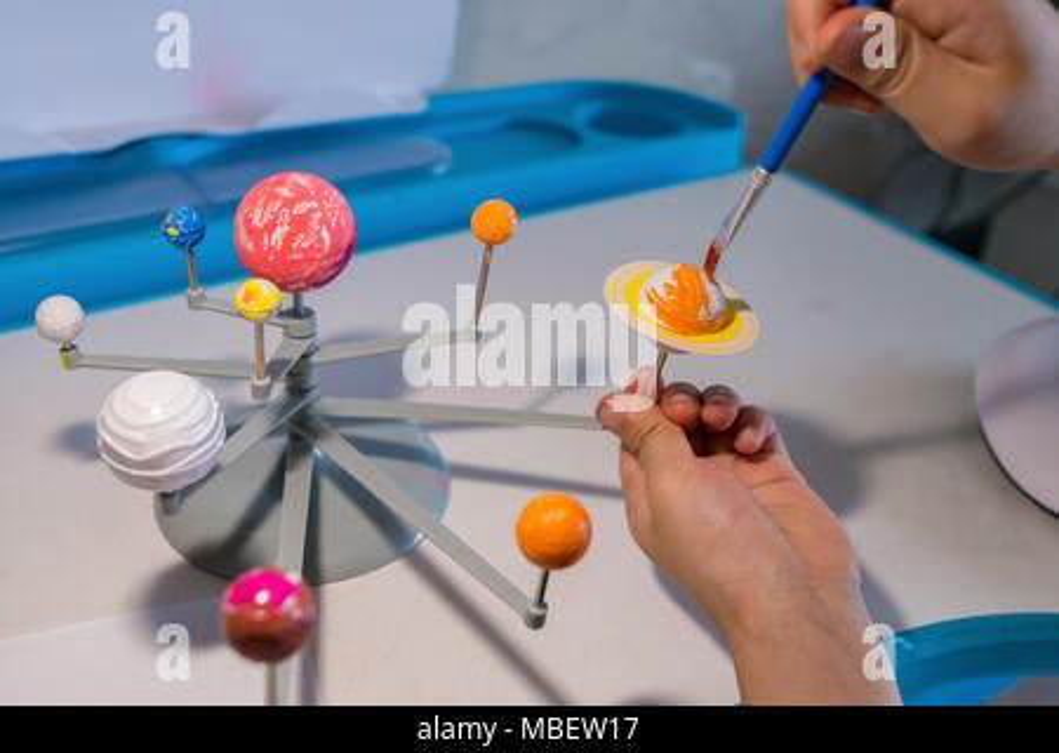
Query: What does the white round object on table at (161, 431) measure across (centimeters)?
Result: Around 3.6cm across.
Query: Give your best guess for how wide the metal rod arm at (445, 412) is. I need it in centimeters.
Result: Somewhere near 0.6cm.
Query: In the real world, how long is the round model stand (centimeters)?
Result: I'd say 11.0cm.
